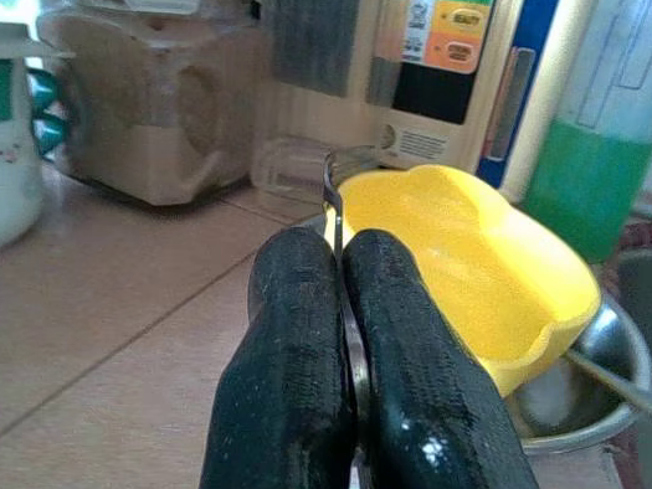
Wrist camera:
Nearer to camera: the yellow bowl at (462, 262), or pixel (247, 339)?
Pixel (247, 339) is closer to the camera.
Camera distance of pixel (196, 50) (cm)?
Depth: 26.4 cm.
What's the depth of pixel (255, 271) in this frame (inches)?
3.4 in.
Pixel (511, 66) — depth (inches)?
Around 11.9 in.
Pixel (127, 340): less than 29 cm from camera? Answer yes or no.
Yes.
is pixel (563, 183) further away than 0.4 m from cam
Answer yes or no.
No.
